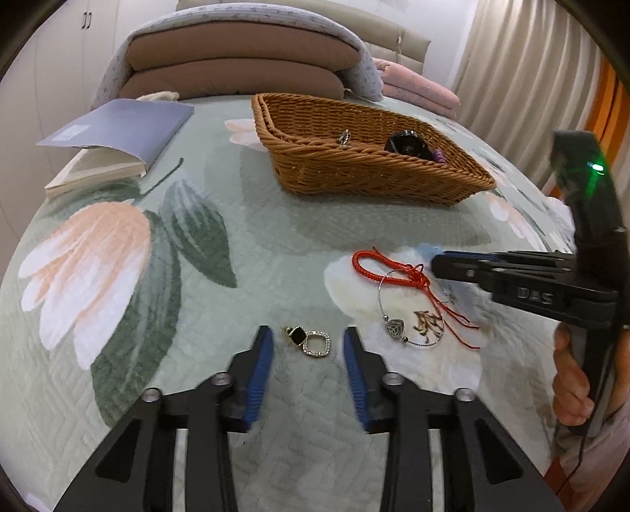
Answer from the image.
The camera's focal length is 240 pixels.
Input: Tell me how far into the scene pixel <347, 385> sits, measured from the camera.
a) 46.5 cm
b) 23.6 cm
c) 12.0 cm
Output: c
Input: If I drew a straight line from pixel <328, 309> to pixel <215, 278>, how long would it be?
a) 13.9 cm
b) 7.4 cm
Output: b
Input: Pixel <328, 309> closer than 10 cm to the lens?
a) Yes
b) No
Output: b
